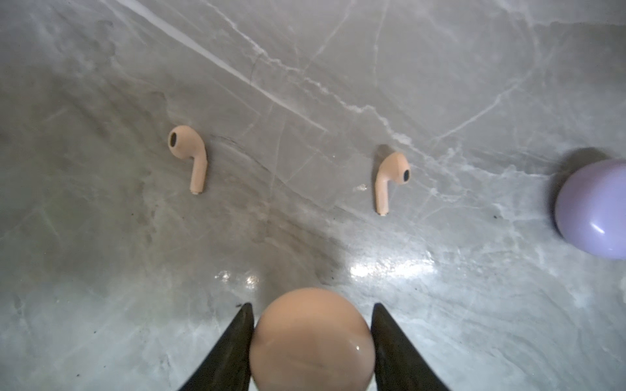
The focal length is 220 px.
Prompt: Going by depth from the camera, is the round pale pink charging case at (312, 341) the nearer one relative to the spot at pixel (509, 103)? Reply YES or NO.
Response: YES.

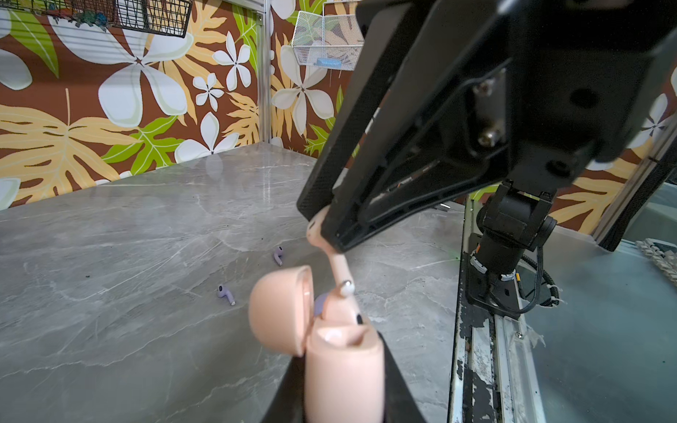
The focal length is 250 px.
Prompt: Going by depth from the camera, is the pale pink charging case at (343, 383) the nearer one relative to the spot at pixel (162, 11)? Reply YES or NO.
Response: YES.

